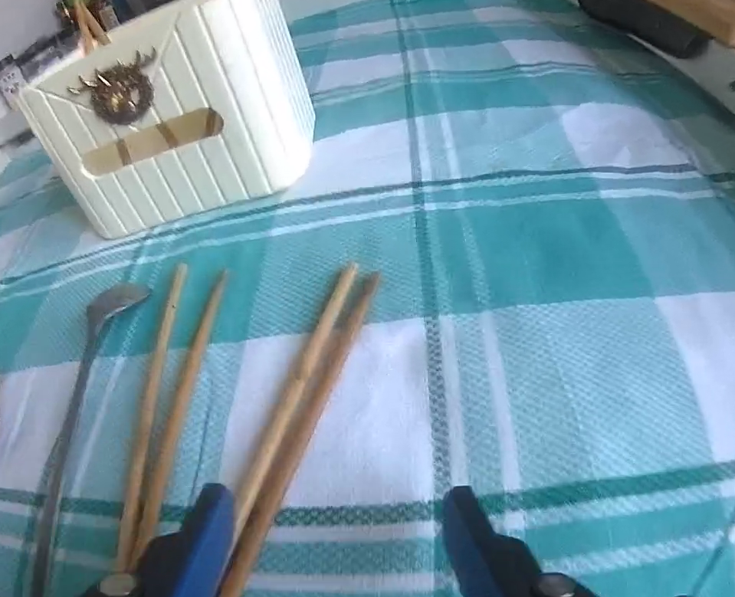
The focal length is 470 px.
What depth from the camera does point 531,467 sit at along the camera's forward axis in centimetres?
13.6

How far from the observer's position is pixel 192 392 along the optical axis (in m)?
0.182

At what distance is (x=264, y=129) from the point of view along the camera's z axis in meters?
0.247

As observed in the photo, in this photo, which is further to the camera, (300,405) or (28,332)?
(28,332)

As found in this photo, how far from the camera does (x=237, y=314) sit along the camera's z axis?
0.210 m

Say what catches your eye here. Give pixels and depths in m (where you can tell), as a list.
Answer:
- wooden board [714,11]
- chopsticks [297,405]: 0.167 m

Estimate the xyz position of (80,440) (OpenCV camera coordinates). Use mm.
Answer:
(-128, 60, 175)

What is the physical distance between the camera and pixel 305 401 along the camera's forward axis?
0.167m

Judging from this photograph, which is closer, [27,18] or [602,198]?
[602,198]

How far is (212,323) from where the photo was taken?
0.673 ft

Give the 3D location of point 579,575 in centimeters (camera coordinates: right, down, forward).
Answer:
(6.3, 7.7, 10.9)

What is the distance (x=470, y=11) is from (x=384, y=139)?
14.69 inches

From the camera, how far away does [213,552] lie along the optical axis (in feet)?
0.282

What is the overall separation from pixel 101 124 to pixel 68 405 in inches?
6.17

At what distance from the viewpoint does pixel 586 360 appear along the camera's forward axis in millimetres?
159

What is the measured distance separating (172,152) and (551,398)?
232 millimetres

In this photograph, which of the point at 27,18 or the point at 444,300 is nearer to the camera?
the point at 444,300

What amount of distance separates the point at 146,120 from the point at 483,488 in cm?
24.3
